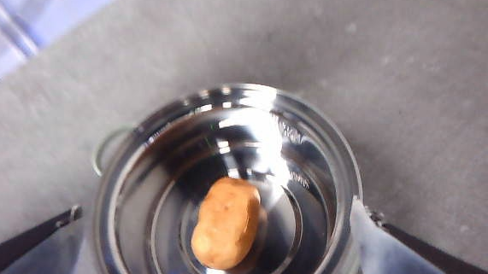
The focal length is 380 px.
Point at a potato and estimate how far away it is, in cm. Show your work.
Position in the image: (227, 222)
Opposite edges: (214, 268), (239, 179)
Apparent size = √((239 - 214)² + (268 - 179)²) = 92 px
Real size ≈ 8.7 cm
Distance = focal length · real size / apparent size = 380 · 8.7 / 92 = 35.9 cm
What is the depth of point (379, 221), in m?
0.122
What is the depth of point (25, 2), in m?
1.252
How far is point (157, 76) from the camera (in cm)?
61.7
